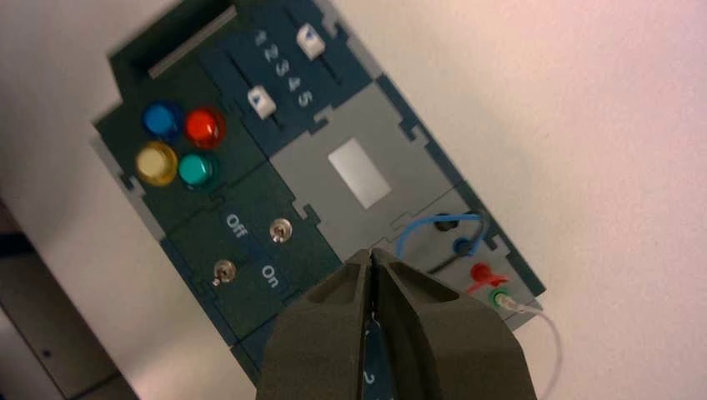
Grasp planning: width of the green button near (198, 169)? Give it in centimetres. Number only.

2.5

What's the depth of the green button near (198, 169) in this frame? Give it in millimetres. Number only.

264

